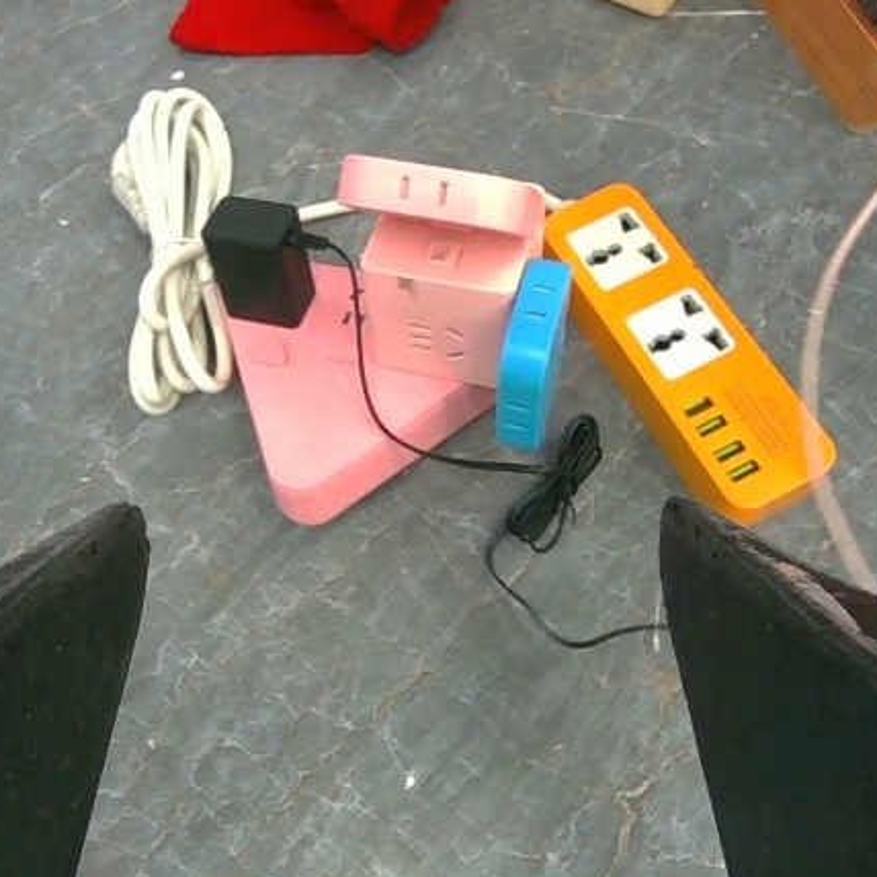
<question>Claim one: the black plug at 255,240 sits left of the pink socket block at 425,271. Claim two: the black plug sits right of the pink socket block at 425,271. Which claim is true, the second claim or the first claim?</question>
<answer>The first claim.</answer>
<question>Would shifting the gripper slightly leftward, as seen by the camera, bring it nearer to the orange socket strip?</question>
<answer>No.</answer>
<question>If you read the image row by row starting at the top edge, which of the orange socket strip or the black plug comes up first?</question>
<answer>The black plug.</answer>
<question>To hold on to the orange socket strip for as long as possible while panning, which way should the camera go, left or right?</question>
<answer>Right.</answer>
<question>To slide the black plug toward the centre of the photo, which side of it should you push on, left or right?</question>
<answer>Left.</answer>
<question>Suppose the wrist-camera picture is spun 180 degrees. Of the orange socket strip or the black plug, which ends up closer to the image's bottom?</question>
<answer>The black plug.</answer>
